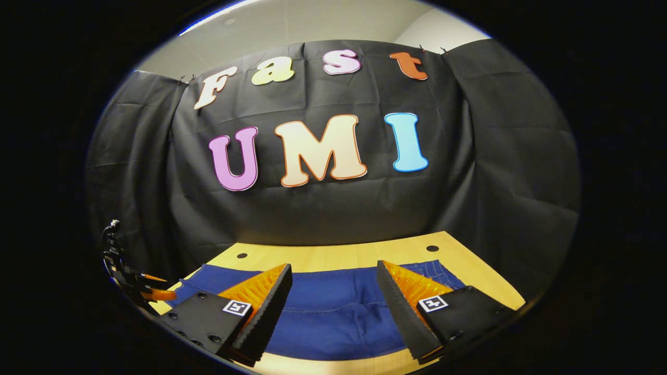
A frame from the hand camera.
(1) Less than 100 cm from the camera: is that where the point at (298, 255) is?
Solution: yes
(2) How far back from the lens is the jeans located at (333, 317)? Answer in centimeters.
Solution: Roughly 33.5 cm.
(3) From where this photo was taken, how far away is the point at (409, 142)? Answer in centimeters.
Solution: Somewhere near 64.0 cm.
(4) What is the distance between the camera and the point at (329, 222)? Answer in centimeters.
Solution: Somewhere near 75.3 cm.
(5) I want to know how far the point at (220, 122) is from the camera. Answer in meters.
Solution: It's roughly 0.651 m from the lens.
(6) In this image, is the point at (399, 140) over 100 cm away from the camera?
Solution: no
